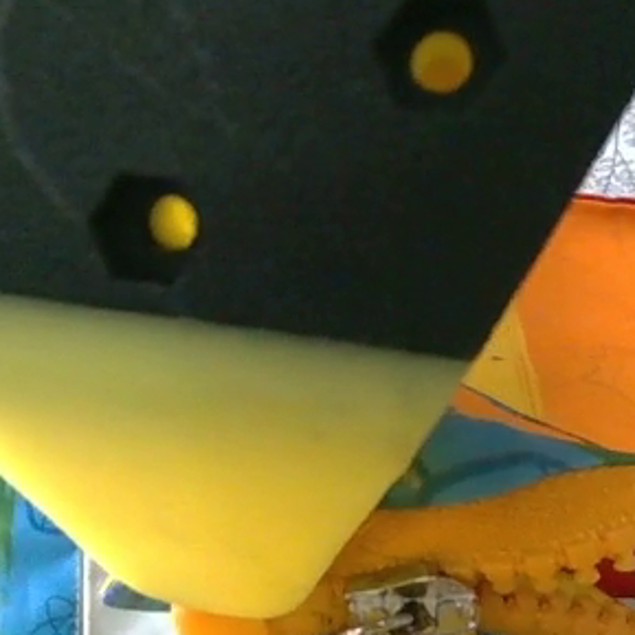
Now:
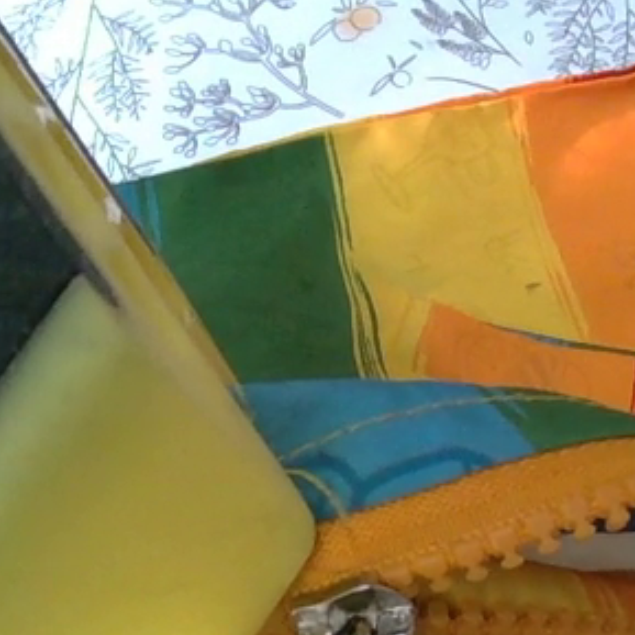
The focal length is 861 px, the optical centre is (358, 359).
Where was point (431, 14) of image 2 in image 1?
hidden
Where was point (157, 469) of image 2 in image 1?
moved
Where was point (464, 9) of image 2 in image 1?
hidden
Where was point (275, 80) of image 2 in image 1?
hidden
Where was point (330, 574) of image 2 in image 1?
moved
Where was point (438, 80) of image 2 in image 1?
hidden
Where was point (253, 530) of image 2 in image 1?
moved
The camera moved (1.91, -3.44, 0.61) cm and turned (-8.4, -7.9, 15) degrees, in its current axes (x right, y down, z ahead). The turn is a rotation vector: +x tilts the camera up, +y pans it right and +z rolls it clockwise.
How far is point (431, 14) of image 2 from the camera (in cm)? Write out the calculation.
Match in image 1: hidden, so can't triangulate
Estimated depth ~ 28.6 cm
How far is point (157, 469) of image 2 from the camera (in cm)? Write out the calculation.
Match in image 1: it moved, so can't triangulate
Estimated depth ~ 6.2 cm
